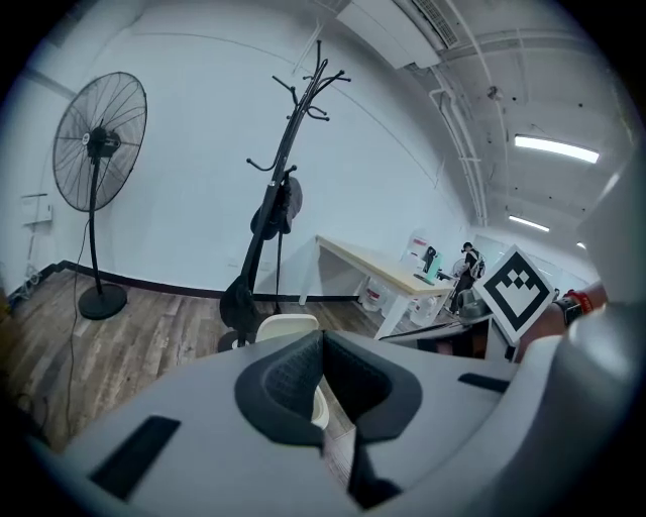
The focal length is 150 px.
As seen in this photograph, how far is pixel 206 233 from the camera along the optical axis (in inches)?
40.76

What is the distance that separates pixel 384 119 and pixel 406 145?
20.20 inches

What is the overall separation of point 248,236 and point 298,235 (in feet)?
1.457

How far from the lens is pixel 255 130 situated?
944 mm

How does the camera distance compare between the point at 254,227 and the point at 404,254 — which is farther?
the point at 404,254

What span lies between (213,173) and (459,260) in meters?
6.661

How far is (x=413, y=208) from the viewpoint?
2.146 m

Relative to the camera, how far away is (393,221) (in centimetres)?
200.1

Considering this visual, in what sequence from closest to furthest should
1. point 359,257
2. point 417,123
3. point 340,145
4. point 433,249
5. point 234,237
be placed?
point 359,257
point 234,237
point 340,145
point 417,123
point 433,249

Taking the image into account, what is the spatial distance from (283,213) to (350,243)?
116.5 centimetres

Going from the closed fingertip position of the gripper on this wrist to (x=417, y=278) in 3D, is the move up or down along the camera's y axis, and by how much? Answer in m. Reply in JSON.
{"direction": "down", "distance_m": 0.116}

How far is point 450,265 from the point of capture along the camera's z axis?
162.31 inches

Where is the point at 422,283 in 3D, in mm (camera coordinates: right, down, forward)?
(645, 185, 888)

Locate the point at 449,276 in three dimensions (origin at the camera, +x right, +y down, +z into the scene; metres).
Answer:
(2.853, 0.482, 2.874)

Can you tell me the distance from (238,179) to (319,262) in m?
1.084

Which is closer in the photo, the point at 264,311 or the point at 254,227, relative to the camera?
the point at 254,227

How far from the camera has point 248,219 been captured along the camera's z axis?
116.6cm

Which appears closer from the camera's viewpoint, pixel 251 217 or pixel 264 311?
pixel 251 217

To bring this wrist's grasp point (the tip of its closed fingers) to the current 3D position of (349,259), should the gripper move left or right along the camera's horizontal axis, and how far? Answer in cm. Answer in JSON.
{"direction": "right", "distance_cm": 18.3}

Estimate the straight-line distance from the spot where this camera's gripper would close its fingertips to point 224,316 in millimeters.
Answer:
752

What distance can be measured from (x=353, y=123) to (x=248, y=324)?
6.227ft

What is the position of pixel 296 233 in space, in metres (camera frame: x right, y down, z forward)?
(-0.247, -0.196, 1.407)

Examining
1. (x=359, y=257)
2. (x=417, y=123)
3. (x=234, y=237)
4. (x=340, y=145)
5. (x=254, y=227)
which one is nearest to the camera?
(x=254, y=227)

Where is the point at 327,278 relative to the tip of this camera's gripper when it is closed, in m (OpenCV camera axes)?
(0.047, 0.220, 1.669)

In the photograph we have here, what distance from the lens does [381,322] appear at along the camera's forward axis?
5.870 ft

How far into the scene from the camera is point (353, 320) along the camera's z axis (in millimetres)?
1674

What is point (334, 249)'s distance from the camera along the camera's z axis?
1.234 metres
